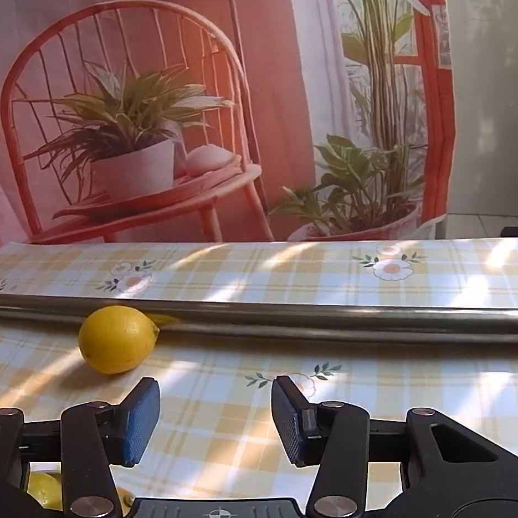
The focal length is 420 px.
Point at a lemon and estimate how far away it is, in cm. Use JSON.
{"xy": [118, 337], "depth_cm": 30.8}
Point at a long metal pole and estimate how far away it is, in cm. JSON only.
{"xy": [315, 322], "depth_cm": 30.1}
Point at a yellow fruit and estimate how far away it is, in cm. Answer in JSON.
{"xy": [44, 487], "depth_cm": 20.7}
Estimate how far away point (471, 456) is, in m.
0.07
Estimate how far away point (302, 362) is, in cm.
30.3
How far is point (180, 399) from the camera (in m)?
0.30
